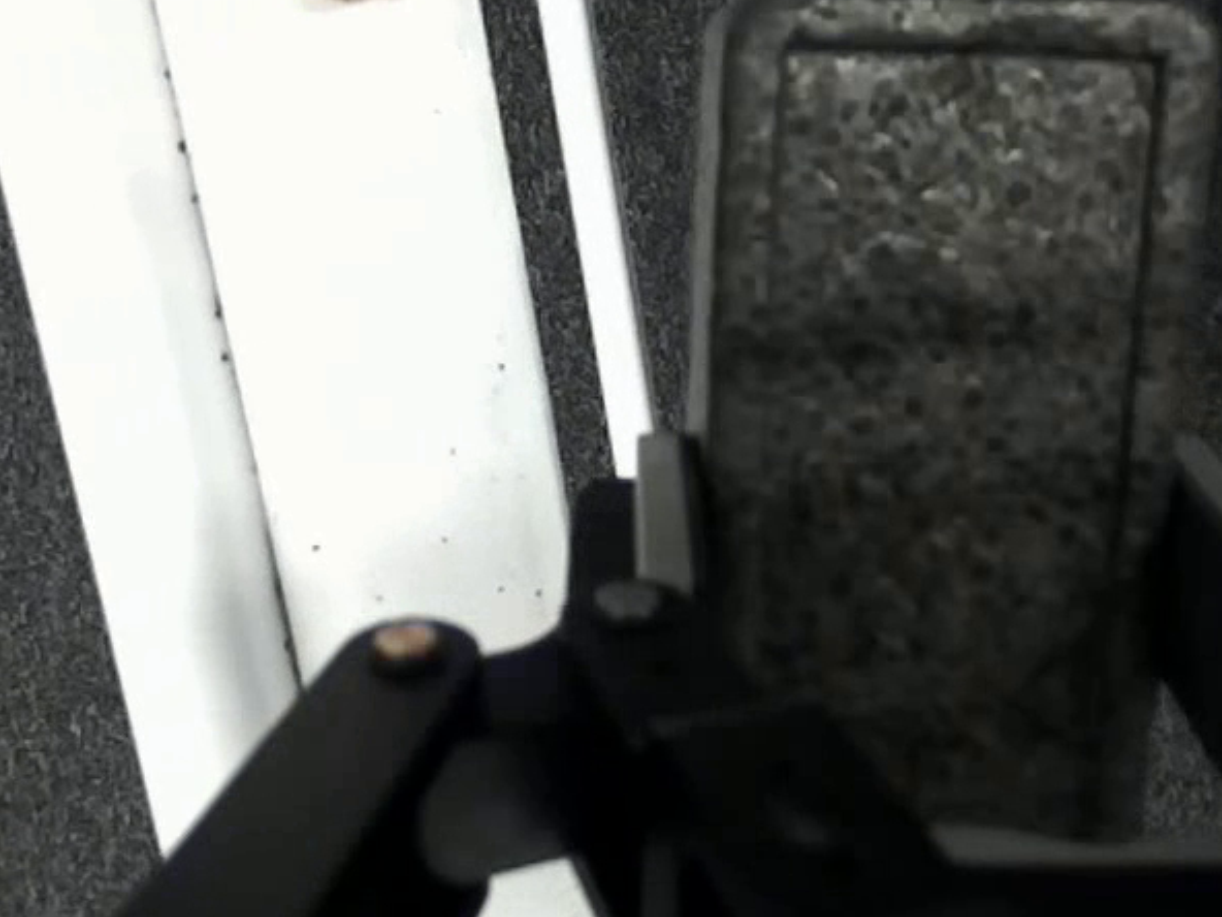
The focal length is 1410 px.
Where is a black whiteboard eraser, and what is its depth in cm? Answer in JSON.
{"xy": [956, 327], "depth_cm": 15.0}
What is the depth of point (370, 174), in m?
0.282
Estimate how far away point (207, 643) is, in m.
0.290
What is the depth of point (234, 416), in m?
0.297
